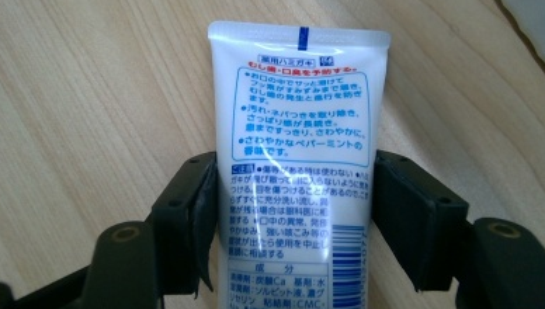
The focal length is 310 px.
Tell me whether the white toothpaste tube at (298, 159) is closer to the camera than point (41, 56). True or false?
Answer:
true
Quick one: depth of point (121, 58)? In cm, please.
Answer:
Depth: 11.0 centimetres.
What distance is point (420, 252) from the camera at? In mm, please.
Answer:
70 millimetres from the camera.
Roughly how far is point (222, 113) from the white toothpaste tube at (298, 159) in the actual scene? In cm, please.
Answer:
~2.5 centimetres
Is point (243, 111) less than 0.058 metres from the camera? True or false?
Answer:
false
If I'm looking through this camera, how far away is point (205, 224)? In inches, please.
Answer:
3.0 inches, roughly.
